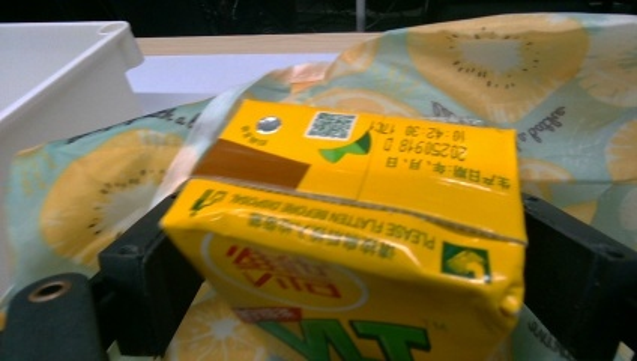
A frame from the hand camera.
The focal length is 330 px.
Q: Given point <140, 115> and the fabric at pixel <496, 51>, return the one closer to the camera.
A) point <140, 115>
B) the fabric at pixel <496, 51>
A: B
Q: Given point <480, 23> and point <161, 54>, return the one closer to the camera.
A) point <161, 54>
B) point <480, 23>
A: B
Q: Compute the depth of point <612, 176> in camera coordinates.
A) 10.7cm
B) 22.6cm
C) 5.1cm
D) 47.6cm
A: A
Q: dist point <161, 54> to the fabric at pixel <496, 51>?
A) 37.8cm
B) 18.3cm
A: A
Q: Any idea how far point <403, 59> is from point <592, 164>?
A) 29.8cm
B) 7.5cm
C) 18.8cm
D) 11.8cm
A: B
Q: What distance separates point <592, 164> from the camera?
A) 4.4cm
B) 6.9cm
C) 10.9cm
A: C
